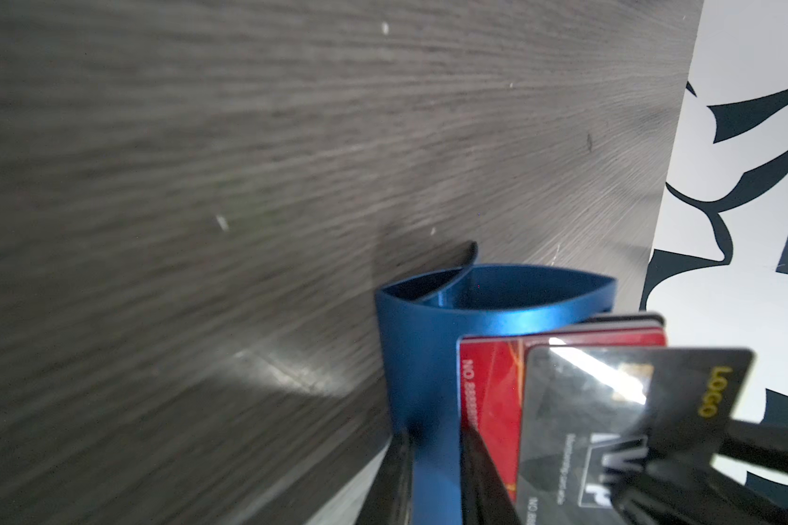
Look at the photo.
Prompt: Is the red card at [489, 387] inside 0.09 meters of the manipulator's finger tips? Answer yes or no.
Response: Yes

